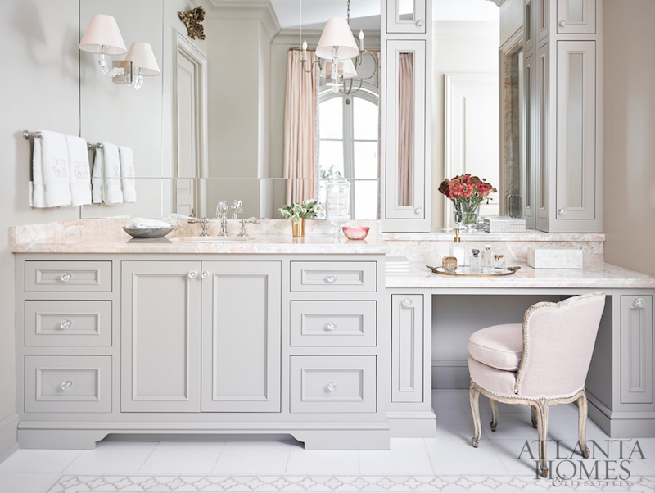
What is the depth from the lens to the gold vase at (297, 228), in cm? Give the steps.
Edge pixels: (300, 218), (300, 237)
True size across the view ~ 10.1 cm
Apparent size = 237 - 218 = 19 px
Focal length ~ 510 px
Distance from the camera = focal length * true size / apparent size = 510 * 10.1 / 19 = 271.1 cm
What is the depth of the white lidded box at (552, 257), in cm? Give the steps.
Edge pixels: (527, 257), (582, 259)
True size across the view ~ 28.8 cm
Apparent size = sqrt((582 - 527)**2 + (259 - 257)**2) = 55 px
Distance from the camera = focal length * true size / apparent size = 510 * 28.8 / 55 = 267.1 cm
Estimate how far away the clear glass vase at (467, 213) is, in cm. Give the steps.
Edge pixels: (461, 199), (461, 230)
True size across the view ~ 18.1 cm
Apparent size = 230 - 199 = 31 px
Distance from the camera = focal length * true size / apparent size = 510 * 18.1 / 31 = 297.8 cm
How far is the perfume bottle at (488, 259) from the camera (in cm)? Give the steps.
Edge pixels: (487, 245), (487, 274)
True size across the view ~ 15.0 cm
Apparent size = 274 - 245 = 29 px
Distance from the camera = focal length * true size / apparent size = 510 * 15.0 / 29 = 263.8 cm
